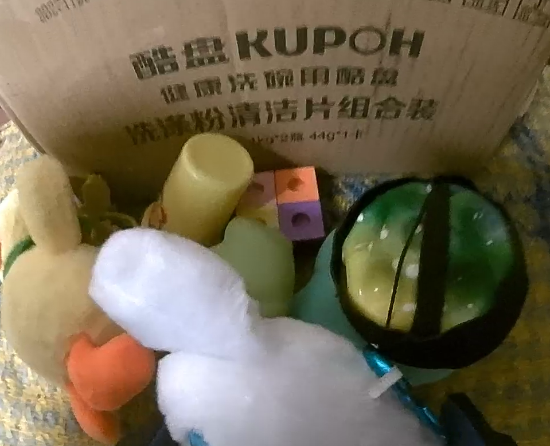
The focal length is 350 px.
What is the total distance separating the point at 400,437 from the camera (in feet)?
0.267

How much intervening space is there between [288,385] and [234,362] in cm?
1.5

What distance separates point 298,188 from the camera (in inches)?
6.14

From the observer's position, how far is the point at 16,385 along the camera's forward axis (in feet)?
0.448

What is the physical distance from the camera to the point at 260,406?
0.266 ft

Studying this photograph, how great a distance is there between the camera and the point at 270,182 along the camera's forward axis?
15.7 cm

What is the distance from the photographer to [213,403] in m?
0.082

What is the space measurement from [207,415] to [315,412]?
0.094 ft

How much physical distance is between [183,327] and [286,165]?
10.0cm

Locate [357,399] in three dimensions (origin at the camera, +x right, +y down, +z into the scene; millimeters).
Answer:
(22, 47, 84)

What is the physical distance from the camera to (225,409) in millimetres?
81

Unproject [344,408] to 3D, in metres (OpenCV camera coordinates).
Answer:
(0.018, 0.048, 0.082)

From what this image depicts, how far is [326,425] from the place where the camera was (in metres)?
0.080

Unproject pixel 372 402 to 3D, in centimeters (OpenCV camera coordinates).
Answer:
(2.6, 4.8, 8.4)

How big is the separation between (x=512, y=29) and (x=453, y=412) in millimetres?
127

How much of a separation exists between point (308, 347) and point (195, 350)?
30mm

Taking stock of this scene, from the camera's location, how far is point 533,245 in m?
0.159

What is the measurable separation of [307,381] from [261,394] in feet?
0.040
